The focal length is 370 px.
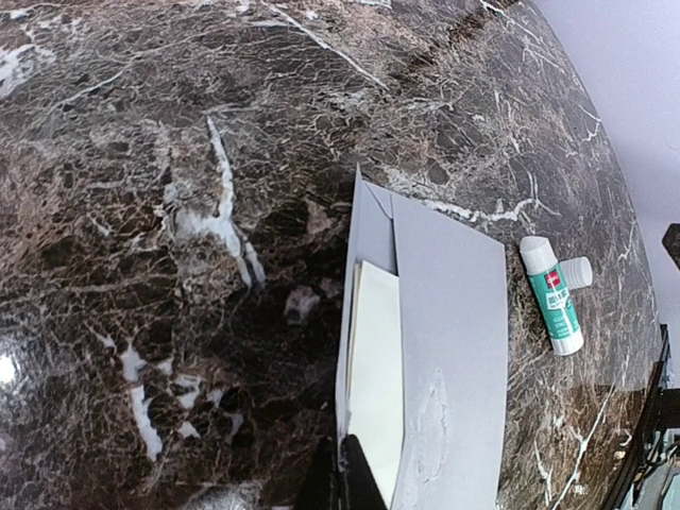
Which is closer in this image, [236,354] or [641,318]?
[236,354]

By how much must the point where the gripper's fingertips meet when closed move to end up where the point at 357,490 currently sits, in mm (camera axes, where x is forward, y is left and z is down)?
(-27, -3, -6)

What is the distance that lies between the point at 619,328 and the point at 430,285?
0.32 metres

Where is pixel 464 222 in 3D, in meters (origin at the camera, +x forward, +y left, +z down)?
(0.198, -0.076, -0.019)

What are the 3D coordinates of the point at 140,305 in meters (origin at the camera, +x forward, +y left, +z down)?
(0.110, 0.063, 0.016)

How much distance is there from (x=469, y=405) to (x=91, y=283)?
17.8cm

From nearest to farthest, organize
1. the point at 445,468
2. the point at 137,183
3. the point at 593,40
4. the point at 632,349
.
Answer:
the point at 137,183 → the point at 445,468 → the point at 632,349 → the point at 593,40

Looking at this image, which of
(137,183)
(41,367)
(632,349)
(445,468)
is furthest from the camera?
(632,349)

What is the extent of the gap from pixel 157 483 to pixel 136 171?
4.33 inches

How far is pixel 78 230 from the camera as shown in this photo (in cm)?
10.3

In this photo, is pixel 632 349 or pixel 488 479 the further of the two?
pixel 632 349

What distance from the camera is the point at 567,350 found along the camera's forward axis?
20.7 centimetres

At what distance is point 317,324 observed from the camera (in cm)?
14.1

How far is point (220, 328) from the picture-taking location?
122 millimetres

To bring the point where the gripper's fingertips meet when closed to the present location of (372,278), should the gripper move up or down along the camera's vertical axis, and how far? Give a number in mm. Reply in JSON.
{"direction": "up", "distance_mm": 45}

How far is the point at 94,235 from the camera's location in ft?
0.35

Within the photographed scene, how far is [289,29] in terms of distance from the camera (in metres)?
0.17

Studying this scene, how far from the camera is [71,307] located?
0.320 ft

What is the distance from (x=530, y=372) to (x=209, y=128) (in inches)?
9.07

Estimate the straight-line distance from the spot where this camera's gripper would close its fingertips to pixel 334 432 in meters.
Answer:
0.04

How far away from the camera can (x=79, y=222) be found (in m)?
0.10

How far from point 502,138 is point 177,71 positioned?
0.23 m

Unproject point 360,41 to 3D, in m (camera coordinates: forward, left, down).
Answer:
(0.191, -0.018, -0.127)

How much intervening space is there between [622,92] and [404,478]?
666 millimetres

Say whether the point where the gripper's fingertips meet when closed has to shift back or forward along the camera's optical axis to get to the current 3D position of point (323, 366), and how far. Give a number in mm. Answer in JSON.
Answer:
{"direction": "forward", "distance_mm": 46}

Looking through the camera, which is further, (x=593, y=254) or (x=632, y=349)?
(x=632, y=349)

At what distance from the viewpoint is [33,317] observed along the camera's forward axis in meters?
0.09
